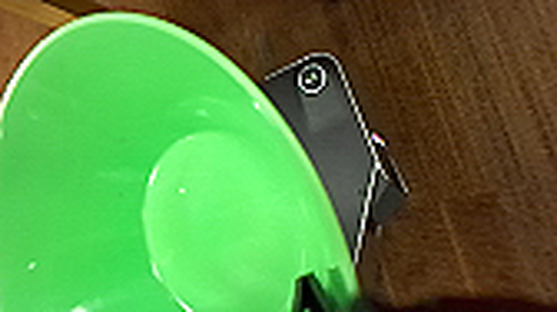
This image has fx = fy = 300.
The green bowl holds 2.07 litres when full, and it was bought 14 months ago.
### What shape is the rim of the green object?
Its rim is rounded, appearing as an oval from this angle.

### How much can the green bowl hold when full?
2.07 litres

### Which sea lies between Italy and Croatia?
The Adriatic Sea

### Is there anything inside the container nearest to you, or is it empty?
It looks empty

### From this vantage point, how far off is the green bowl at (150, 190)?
around 185 millimetres

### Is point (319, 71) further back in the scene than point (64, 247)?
yes

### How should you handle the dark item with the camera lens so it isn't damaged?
Grip gently and avoid dropping it

